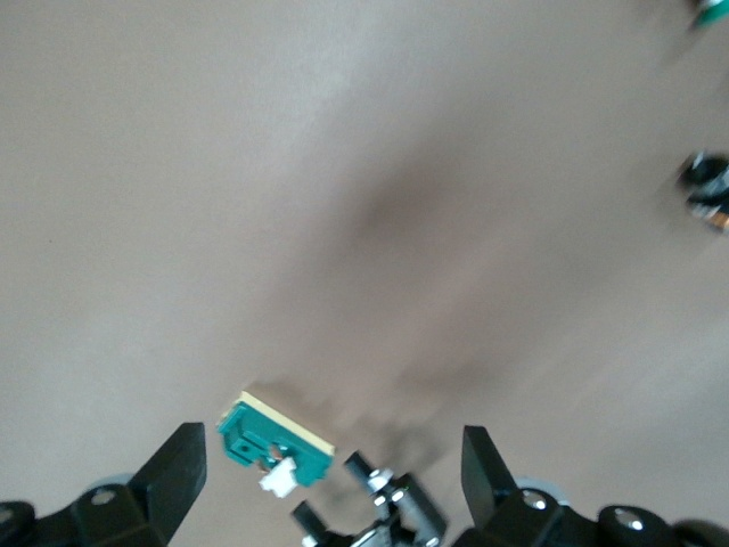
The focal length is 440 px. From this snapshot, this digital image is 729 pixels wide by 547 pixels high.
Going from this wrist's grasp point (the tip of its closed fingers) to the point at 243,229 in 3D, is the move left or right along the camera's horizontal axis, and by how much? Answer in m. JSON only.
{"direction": "left", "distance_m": 0.101}

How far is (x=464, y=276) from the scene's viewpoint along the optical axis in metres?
0.413

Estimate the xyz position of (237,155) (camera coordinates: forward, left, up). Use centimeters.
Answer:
(37.2, 11.0, 10.1)

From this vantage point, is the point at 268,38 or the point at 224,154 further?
the point at 224,154

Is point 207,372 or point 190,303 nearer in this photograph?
point 190,303

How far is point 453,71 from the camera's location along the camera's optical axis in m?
0.348

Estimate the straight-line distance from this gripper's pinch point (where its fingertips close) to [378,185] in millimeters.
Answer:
259

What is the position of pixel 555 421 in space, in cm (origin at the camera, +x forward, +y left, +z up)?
(47.4, -20.4, -15.8)

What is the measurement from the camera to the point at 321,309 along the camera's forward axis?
426 millimetres

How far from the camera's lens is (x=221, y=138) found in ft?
1.205

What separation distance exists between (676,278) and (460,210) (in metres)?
0.220

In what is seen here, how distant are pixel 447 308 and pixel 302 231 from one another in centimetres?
15.5

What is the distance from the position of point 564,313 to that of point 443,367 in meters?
0.129

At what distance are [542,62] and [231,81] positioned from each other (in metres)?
0.248

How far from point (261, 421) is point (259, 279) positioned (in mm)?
146

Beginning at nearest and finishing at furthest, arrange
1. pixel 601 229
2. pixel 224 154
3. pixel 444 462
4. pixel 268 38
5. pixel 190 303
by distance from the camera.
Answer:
pixel 268 38 < pixel 224 154 < pixel 601 229 < pixel 190 303 < pixel 444 462

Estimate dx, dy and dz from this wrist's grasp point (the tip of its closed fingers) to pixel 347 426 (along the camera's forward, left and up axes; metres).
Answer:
(0.314, 0.010, -0.105)

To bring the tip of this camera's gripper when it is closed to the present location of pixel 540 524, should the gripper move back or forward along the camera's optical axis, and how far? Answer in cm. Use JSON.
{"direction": "back", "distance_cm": 6.7}

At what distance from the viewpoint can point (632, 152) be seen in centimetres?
37.1

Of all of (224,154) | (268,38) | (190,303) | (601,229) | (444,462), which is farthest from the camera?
(444,462)

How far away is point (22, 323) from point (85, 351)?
0.211ft

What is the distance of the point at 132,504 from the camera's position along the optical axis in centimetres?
10.7

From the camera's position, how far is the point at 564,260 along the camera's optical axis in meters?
0.407

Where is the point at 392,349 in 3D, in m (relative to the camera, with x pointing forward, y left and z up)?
(0.442, -0.025, -0.074)

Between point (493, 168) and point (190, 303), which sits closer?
point (493, 168)

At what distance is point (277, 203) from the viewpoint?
0.387 metres

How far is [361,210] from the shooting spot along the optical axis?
390 millimetres
